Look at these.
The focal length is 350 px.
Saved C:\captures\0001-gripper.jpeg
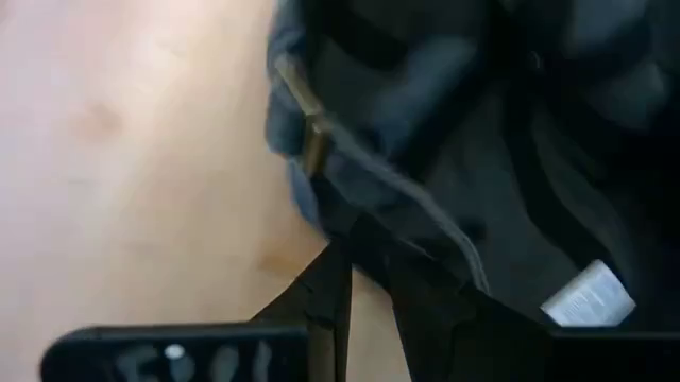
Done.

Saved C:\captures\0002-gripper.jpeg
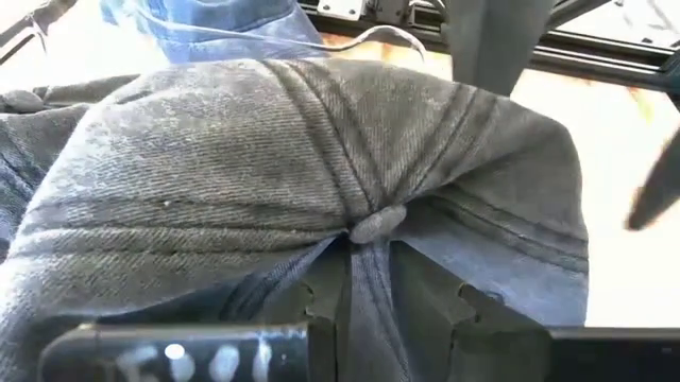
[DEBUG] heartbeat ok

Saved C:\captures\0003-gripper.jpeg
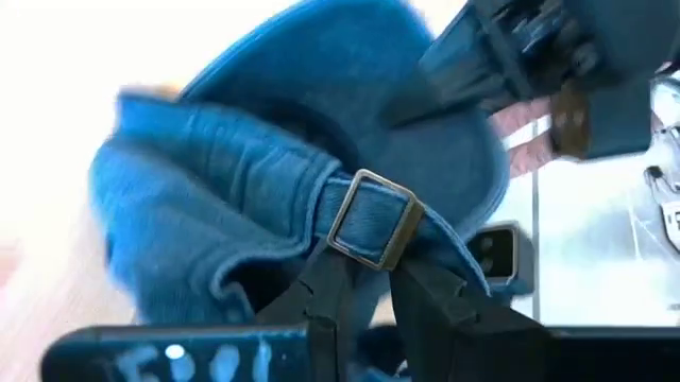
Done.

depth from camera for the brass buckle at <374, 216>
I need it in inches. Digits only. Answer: 4.0
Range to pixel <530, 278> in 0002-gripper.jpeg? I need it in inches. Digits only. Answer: 4.4
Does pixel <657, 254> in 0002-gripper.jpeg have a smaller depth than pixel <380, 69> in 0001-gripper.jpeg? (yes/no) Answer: no
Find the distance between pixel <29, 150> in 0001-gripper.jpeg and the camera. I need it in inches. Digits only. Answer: 4.1
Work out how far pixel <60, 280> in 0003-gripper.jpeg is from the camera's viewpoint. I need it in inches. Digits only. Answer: 5.3
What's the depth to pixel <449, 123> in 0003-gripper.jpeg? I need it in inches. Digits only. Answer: 8.0
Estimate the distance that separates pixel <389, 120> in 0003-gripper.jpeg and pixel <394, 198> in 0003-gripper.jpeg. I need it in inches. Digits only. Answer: 4.6
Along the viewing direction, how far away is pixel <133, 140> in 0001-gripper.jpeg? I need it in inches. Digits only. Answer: 4.5
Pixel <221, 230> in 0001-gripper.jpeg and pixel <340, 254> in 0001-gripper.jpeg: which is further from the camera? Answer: pixel <221, 230> in 0001-gripper.jpeg
